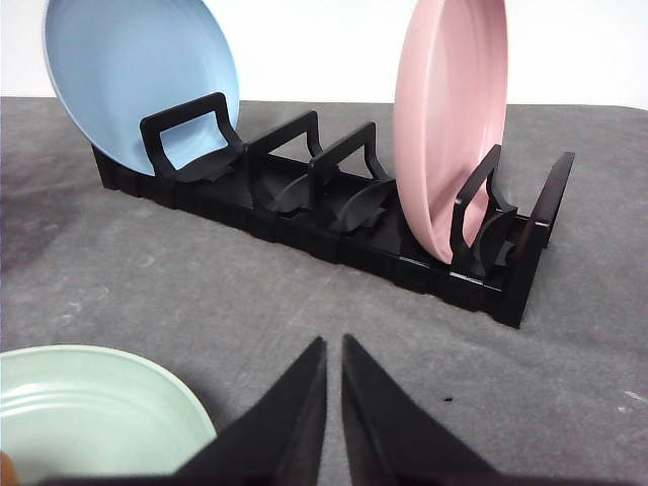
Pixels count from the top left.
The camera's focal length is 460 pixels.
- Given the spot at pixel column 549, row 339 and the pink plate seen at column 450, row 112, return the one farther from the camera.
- The pink plate seen at column 450, row 112.
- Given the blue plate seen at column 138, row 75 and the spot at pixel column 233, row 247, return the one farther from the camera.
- The blue plate seen at column 138, row 75.
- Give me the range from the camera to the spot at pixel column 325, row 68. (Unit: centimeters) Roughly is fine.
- Approximately 68cm.
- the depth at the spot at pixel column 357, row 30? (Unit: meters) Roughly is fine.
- Approximately 0.65m.
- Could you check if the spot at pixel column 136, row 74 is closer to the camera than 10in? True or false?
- False.
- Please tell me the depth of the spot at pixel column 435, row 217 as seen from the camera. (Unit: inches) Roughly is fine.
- Approximately 14in.
